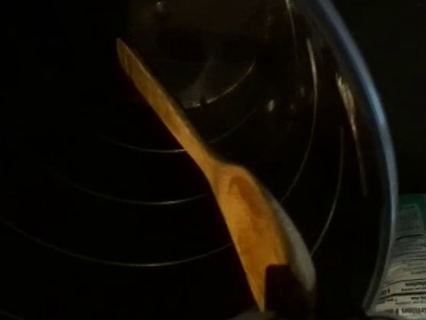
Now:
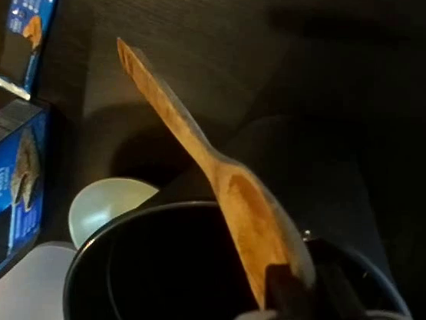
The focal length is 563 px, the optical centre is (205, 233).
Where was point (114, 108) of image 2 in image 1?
out of view
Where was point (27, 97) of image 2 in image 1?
out of view
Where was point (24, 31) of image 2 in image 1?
out of view
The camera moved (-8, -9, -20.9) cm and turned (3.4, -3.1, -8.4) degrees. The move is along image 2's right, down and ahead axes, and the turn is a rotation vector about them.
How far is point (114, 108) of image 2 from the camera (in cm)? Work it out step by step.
In image 1: out of view, so can't triangulate
Estimated depth ≈ 65.7 cm
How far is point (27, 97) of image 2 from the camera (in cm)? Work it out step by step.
In image 1: out of view, so can't triangulate
Estimated depth ≈ 66.1 cm
